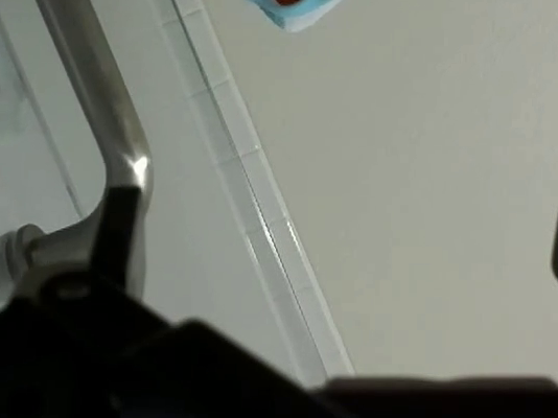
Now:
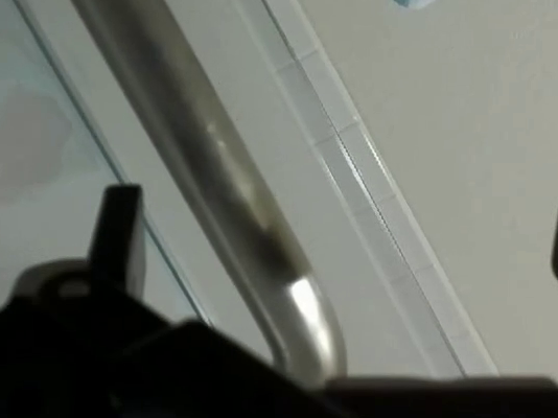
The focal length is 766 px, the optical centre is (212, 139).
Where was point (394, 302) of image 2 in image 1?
[276, 318]
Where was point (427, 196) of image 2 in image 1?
[314, 224]
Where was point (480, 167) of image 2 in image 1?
[361, 202]
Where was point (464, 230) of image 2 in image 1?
[343, 257]
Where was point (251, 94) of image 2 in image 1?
[166, 114]
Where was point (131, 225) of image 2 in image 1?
on the gripper
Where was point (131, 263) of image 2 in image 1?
on the gripper
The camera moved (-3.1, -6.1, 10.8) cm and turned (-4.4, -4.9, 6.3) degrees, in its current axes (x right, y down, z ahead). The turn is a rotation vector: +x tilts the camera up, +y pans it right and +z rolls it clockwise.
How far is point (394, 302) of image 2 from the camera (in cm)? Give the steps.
Same point in image 1: (276, 318)
Lens distortion: small
With the camera's turn undone = (276, 318) rotated by (4.4, 4.9, -6.3) degrees = (357, 247)
Disparity in y = 247 − 302 = -55 px
Pixels from centre = 247 − 139 = 108 px
Depth = (focal length × move down − pixels from centre × move ahead) ÷ disparity = (766 × (-6.1) − 108 × 10.8) ÷ (-55) = (-4672.6 − 1166.4) ÷ (-55) = -5839 ÷ (-55) = 106.2 cm
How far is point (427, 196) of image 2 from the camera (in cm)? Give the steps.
Same point in image 1: (314, 224)
Lens distortion: small
With the camera's turn undone = (314, 224) rotated by (4.4, 4.9, -6.3) degrees = (386, 150)
Disparity in y = 150 − 196 = -46 px
Pixels from centre = 150 − 139 = 11 px
Depth = (focal length × move down − pixels from centre × move ahead) ÷ disparity = (766 × (-6.1) − 11 × 10.8) ÷ (-46) = (-4672.6 − 118.8) ÷ (-46) = -4791.4 ÷ (-46) = 104.2 cm
